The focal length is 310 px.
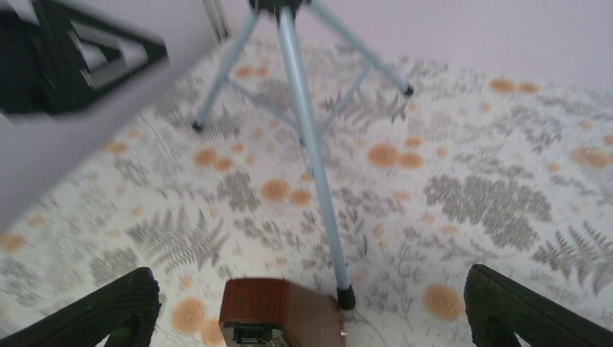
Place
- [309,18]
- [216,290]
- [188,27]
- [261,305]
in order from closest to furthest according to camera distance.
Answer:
1. [261,305]
2. [216,290]
3. [309,18]
4. [188,27]

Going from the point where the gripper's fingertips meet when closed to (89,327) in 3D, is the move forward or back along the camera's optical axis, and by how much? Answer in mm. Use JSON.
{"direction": "back", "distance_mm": 27}

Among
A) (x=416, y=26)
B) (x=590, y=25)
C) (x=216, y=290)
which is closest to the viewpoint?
(x=216, y=290)

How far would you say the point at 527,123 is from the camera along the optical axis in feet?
1.576

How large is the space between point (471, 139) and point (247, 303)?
17.00 inches

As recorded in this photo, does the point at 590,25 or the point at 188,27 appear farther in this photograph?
the point at 188,27

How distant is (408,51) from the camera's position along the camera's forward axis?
24.10 inches

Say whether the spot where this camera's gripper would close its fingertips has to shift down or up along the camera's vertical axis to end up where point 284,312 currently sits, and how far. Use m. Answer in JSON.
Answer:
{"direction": "down", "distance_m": 0.044}

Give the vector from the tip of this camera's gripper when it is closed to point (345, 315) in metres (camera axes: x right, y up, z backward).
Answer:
(0.040, -0.121, -0.249)

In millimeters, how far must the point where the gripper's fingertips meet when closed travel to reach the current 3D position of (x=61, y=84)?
185

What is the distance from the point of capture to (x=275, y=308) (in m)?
0.176

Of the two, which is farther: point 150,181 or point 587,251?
point 150,181

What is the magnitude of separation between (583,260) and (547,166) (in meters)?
0.137

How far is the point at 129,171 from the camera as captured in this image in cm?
52.1

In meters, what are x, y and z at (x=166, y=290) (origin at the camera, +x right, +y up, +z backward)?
(-0.177, -0.143, -0.387)

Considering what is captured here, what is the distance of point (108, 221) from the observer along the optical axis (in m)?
0.463

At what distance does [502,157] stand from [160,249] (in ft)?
1.644

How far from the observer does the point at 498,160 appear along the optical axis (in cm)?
44.5

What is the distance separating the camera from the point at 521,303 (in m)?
0.070

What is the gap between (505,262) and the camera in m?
0.357

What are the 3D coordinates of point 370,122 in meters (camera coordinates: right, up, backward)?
(0.105, 0.090, -0.523)

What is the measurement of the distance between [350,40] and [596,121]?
0.400 meters

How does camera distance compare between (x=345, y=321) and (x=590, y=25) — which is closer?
(x=345, y=321)

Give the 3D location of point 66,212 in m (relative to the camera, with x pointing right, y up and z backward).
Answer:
(-0.380, -0.057, -0.483)

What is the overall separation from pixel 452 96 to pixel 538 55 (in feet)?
0.472

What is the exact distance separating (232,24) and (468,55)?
553 mm

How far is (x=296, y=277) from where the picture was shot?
378 millimetres
